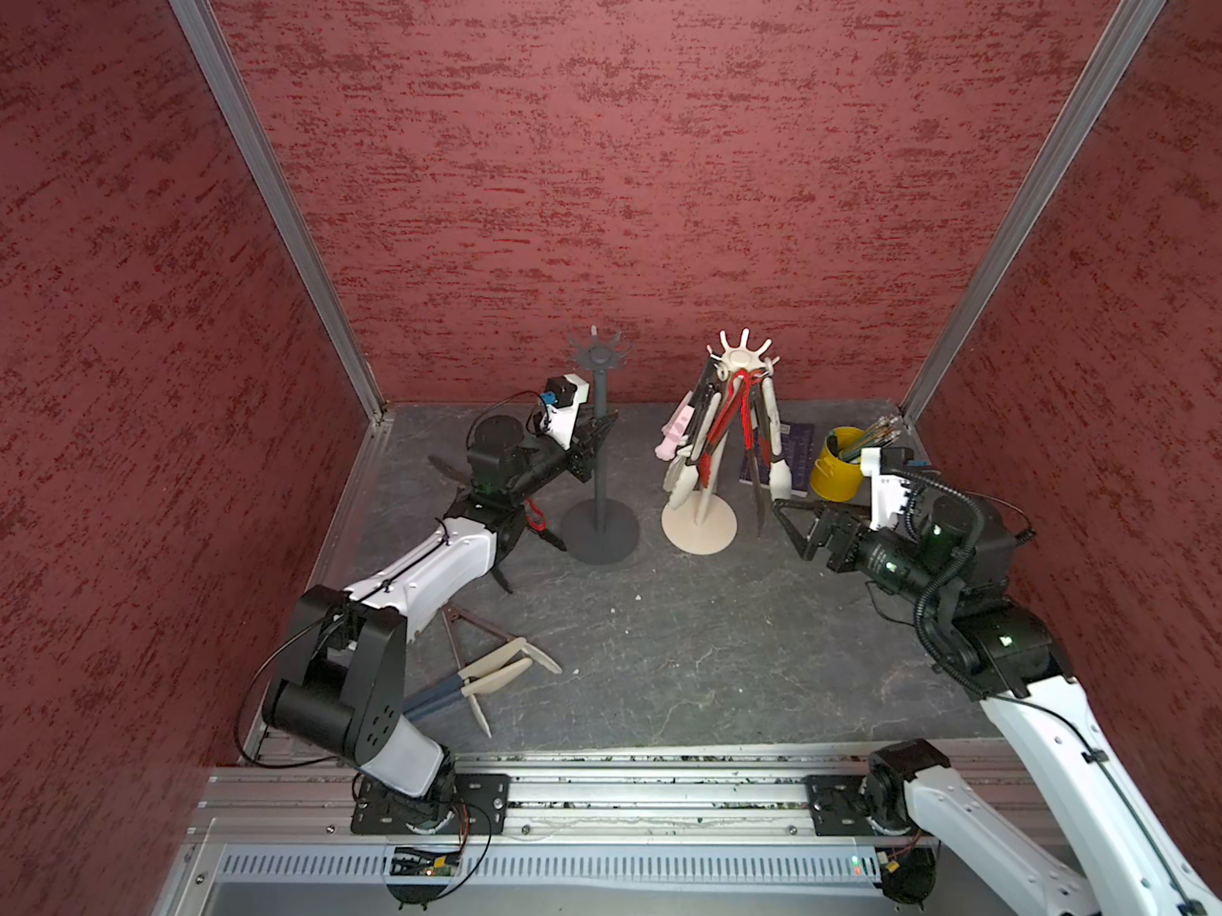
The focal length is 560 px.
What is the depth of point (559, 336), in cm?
111.3
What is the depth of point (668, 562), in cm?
99.3
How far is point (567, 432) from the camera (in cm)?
71.9
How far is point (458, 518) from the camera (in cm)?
63.8
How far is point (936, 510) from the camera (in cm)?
52.1
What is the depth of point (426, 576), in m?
0.533
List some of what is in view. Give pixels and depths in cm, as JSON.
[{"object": "small red silicone tongs", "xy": [742, 377], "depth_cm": 70.3}, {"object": "pink handled tweezers tongs", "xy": [675, 428], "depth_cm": 79.6}, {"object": "red looped long steel tongs", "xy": [745, 377], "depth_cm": 70.9}, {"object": "purple book", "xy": [800, 438], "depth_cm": 116.7}]
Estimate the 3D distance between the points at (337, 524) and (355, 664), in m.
0.737
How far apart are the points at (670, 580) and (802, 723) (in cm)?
29.5
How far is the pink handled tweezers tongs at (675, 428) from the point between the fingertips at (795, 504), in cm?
19.9
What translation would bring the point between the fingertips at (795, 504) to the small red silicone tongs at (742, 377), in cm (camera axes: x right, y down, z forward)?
-6.2, -15.7, 1.1
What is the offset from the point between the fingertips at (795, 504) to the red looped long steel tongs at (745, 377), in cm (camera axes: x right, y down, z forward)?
-5.7, -15.8, 1.8
